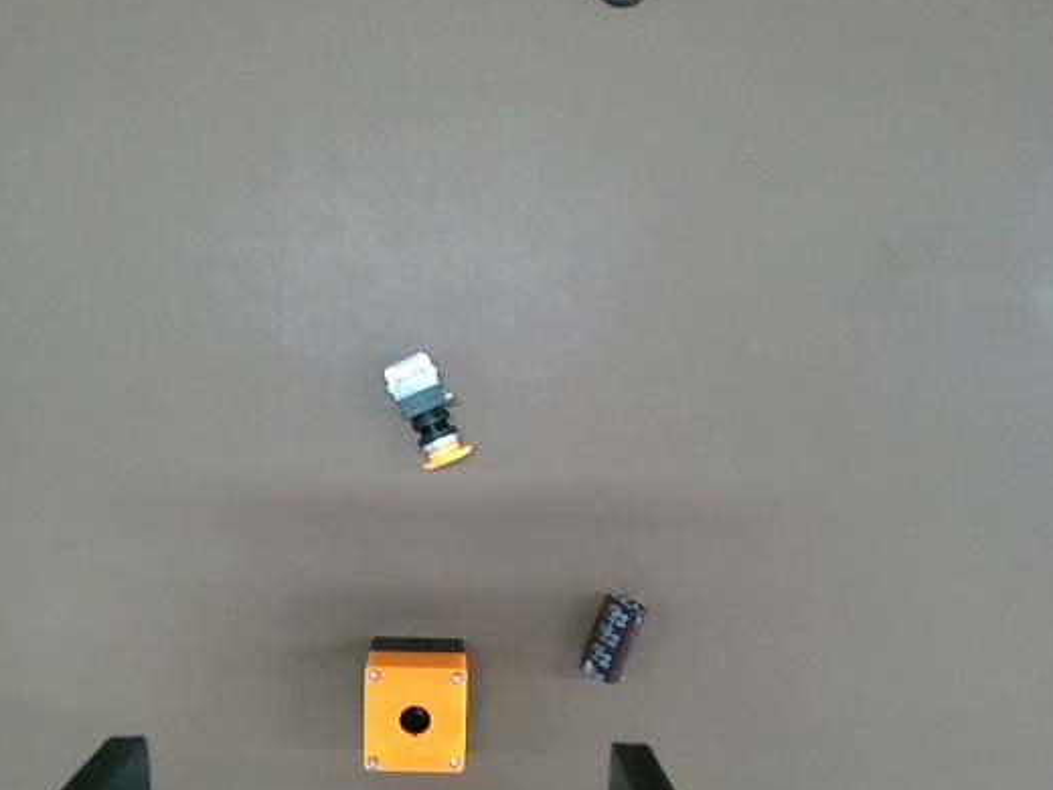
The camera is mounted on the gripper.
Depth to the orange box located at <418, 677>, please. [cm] That's 54.7 centimetres.
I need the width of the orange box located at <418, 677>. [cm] I'd estimate 7.1 centimetres.
